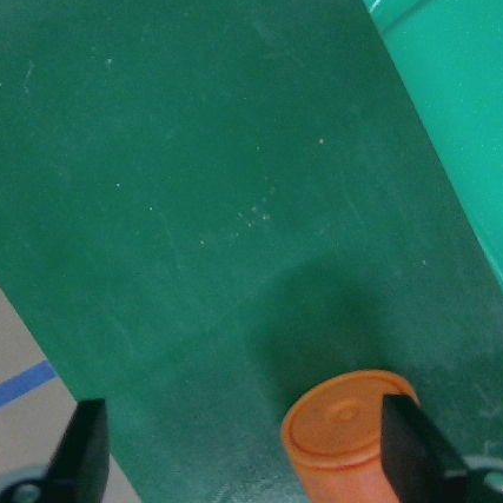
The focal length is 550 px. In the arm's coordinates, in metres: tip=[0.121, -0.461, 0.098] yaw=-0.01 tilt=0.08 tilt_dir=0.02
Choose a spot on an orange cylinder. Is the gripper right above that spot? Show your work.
Orange cylinder: pixel (333, 425)
Spot straight below the gripper: (226, 370)
Error right in the image ≈ 0.032 m
Error up in the image ≈ -0.012 m
Image right, in the arm's axes = (cos(yaw), sin(yaw)) = (cos(-0.01), sin(-0.01)) = (1.000, -0.010)
Image up, in the arm's axes = (-sin(yaw), cos(yaw)) = (0.010, 1.000)
Move = error right * image right + error up * image up = 0.032 * (1.000, -0.010) + (-0.012) * (0.010, 1.000) = (0.032, -0.012) m
Target = tip + move = (0.121, -0.461) + (0.032, -0.012) = (0.153, -0.473) m
Distance to move = sqrt(0.032^2 + (-0.012)^2) = 0.034 m
Lined up (within 0.02 m)? 0.034 >= 0.02, so no
